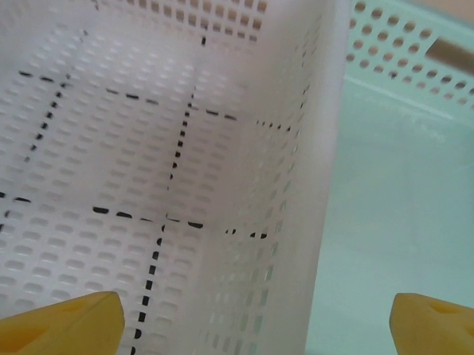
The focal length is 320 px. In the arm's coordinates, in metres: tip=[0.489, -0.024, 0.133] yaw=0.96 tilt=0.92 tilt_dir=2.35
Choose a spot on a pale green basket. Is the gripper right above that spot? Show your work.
Pale green basket: pixel (413, 200)
Spot straight below the gripper: (215, 324)
Offset right in the image ≈ 0.167 m
Offset up in the image ≈ 0.101 m
Image right, in the arm's axes = (cos(yaw), sin(yaw)) = (cos(0.96), sin(0.96)) = (0.574, 0.819)
Image up, in the arm's axes = (-sin(yaw), cos(yaw)) = (-0.819, 0.574)
Move = offset right × image right + offset up × image up = 0.167 × (0.574, 0.819) + 0.101 × (-0.819, 0.574) = (0.013, 0.195) m
Target = tip + move = (0.489, -0.024) + (0.013, 0.195) = (0.502, 0.171) m
Distance to move = √(0.013² + 0.195²) = 0.195 m
Lined up (within 0.02 m)? 0.195 ≥ 0.02, so no
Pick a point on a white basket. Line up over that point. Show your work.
White basket: pixel (158, 159)
Spot straight below the gripper: (215, 324)
Offset right in the image ≈ -0.047 m
Offset up in the image ≈ 0.114 m
Image right, in the arm's axes = (cos(yaw), sin(yaw)) = (cos(0.96), sin(0.96)) = (0.574, 0.819)
Image up, in the arm's axes = (-sin(yaw), cos(yaw)) = (-0.819, 0.574)
Move = offset right × image right + offset up × image up = -0.047 × (0.574, 0.819) + 0.114 × (-0.819, 0.574) = (-0.120, 0.027) m
Target = tip + move = (0.489, -0.024) + (-0.120, 0.027) = (0.369, 0.003) m
Distance to move = √((-0.120)² + 0.027²) = 0.123 m
Already lined up (within 0.02 m)? 0.123 ≥ 0.02, so no
